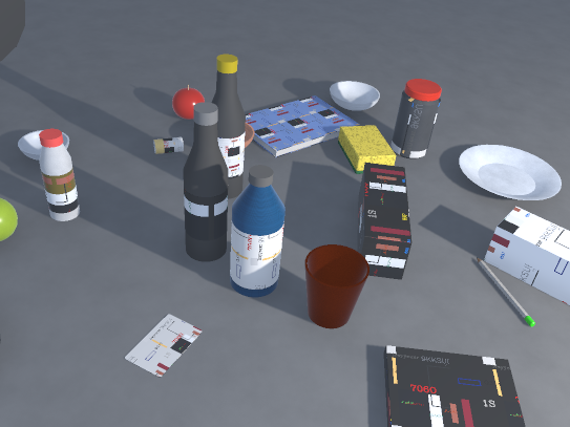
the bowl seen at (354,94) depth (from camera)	132.4 centimeters
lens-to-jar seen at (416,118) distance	108.1 centimeters
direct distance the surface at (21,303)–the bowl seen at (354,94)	83.0 centimeters
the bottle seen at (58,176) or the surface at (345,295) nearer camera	The surface at (345,295)
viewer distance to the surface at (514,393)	69.8 centimeters
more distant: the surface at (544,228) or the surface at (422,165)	The surface at (422,165)
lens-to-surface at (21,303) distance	77.3 centimeters
